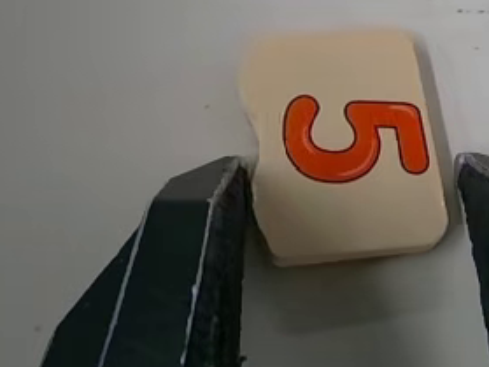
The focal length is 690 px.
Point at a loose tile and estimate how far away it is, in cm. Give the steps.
Position in the image: (347, 146)
Opposite edges: (260, 154), (431, 134)
Span in the image = sqrt((431 - 260)^2 + (154 - 134)^2) = 172 px
True span ≈ 2.6 cm
Distance = focal length * true span / span in the image = 690 * 2.6 / 172 = 10.4 cm
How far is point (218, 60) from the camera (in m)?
0.11
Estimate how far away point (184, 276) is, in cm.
6.8
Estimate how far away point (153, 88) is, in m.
0.11
